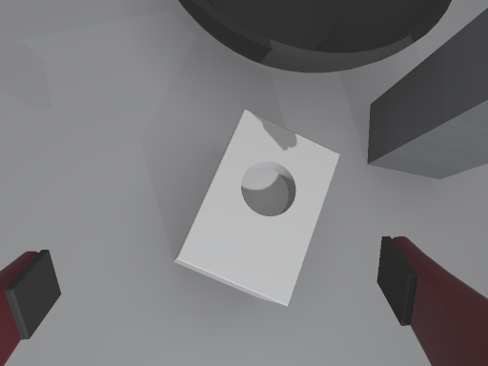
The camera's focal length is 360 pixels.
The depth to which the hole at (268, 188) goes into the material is 0.9 cm.
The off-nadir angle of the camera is 18°.
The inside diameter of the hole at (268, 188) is 2.2 cm.
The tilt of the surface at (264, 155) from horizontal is 2°.
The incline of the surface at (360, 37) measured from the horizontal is 53°.
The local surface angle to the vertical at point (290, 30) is 90°.
